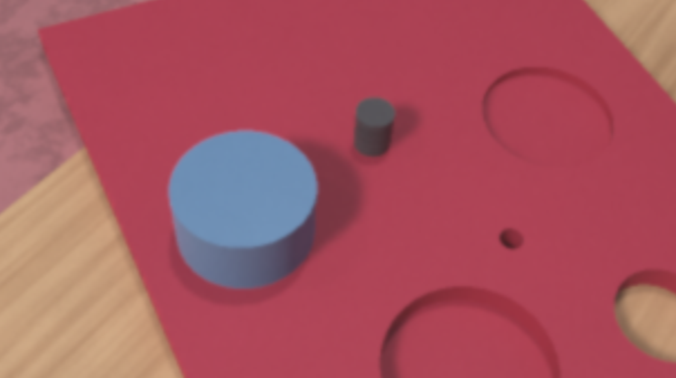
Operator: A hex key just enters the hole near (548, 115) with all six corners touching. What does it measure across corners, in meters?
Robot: Around 0.045 meters
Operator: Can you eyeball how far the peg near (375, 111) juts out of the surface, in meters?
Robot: Around 0.015 meters
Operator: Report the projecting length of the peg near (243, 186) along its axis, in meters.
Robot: Around 0.021 meters
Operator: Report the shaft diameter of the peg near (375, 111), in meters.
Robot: Around 0.012 meters
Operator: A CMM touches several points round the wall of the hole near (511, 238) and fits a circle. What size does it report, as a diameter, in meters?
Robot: Around 0.008 meters
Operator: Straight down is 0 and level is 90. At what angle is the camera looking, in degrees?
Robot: Around 36°
